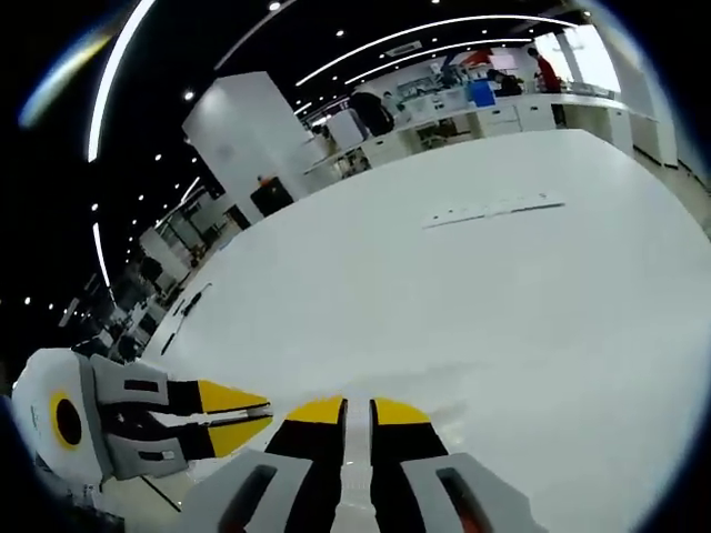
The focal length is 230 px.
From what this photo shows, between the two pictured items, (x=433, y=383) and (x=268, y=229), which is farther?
(x=268, y=229)

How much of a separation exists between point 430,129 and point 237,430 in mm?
4526

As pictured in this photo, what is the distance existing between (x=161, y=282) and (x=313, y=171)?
181.72 inches

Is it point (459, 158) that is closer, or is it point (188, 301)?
point (459, 158)

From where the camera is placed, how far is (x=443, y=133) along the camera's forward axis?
131.15 inches

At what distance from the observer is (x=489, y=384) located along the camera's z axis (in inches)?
7.45

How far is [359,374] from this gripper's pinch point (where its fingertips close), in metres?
0.16

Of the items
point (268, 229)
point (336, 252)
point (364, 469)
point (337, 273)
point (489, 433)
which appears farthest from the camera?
point (268, 229)

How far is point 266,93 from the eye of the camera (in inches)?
79.37

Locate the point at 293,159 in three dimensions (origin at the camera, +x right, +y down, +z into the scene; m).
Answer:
(-0.734, -1.465, 2.391)

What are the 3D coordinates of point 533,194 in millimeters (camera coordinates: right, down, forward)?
(353, -178, 341)

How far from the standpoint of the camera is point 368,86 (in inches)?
165.84

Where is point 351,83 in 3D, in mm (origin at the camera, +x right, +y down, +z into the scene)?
(-120, -4899, 4143)

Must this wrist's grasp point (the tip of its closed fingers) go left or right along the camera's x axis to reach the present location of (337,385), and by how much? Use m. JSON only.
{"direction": "left", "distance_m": 0.036}

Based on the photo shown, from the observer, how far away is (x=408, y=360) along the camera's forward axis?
0.26 meters

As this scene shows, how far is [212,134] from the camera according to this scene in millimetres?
2030

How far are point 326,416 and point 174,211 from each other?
656.4 cm

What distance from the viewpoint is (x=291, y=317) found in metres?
0.43

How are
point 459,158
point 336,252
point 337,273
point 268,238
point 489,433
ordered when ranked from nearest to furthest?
point 489,433
point 337,273
point 336,252
point 459,158
point 268,238

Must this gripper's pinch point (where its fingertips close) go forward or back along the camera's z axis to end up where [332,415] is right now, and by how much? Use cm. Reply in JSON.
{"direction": "back", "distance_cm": 4.1}

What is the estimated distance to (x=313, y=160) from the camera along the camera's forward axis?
230.2 cm

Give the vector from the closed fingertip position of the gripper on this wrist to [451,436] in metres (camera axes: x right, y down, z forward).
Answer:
(0.078, 0.088, 0.044)

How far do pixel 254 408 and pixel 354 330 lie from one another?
21.5cm

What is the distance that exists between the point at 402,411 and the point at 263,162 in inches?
109.46

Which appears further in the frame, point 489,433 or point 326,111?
point 326,111

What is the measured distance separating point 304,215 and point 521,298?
2.768 ft

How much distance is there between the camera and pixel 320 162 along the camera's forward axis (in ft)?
7.33
